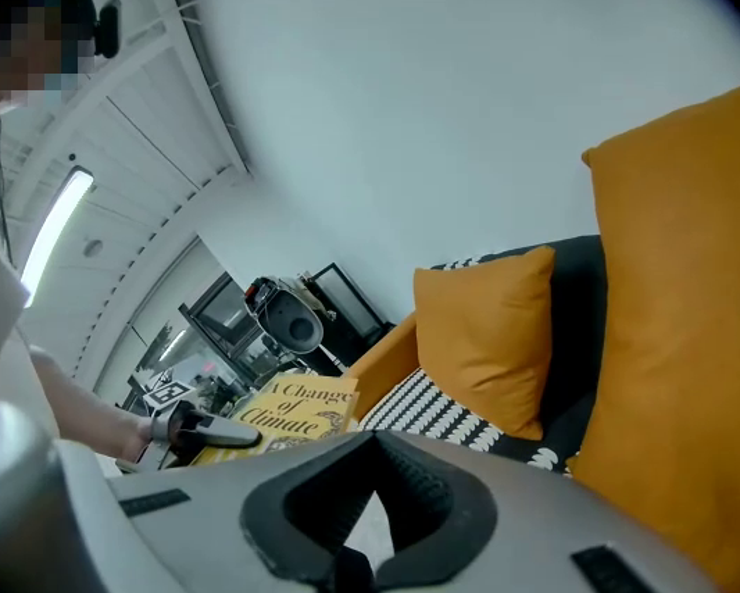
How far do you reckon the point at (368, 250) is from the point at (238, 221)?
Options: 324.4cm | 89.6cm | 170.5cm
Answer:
170.5cm
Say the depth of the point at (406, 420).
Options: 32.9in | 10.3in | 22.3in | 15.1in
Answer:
22.3in
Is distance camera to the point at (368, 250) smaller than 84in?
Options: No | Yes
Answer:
Yes
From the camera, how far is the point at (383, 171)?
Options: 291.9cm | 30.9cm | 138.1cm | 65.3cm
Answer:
65.3cm
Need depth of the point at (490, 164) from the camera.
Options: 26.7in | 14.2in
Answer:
14.2in
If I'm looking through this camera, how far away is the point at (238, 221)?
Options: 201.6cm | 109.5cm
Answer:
201.6cm
